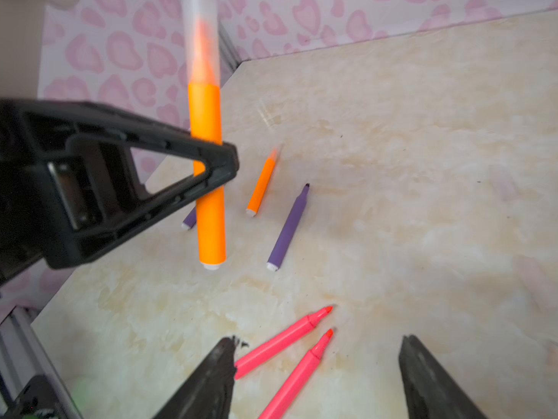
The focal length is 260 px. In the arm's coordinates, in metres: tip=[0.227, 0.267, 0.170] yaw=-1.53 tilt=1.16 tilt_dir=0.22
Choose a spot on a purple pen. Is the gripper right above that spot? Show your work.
Purple pen: pixel (291, 226)
Spot straight below the gripper: (388, 386)
Error right in the image ≈ -0.092 m
Error up in the image ≈ 0.166 m
Image right, in the arm's axes = (cos(yaw), sin(yaw)) = (cos(-1.53), sin(-1.53)) = (0.041, -0.999)
Image up, in the arm's axes = (-sin(yaw), cos(yaw)) = (0.999, 0.041)
Move = error right × image right + error up × image up = -0.092 × (0.041, -0.999) + 0.166 × (0.999, 0.041) = (0.162, 0.099) m
New position = tip + move = (0.227, 0.267) + (0.162, 0.099) = (0.389, 0.366) m
Length of the move = √(0.162² + 0.099²) = 0.190 m
Lined up (within 0.02 m)? 0.190 ≥ 0.02, so no
